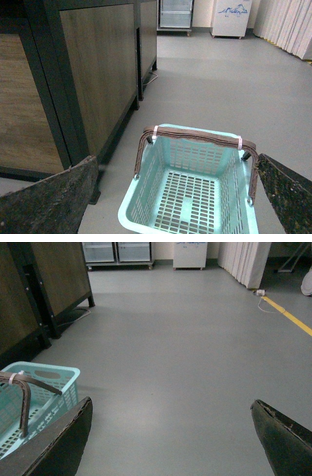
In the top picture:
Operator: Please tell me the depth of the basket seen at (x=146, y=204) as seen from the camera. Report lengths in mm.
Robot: 548 millimetres
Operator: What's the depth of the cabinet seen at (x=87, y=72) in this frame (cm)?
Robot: 55.0 centimetres
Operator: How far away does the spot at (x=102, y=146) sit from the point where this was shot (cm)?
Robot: 71.5 centimetres
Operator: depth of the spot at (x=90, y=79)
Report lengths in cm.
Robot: 56.9 centimetres
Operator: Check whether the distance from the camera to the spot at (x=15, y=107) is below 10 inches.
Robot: no
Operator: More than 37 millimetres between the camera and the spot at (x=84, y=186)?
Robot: yes
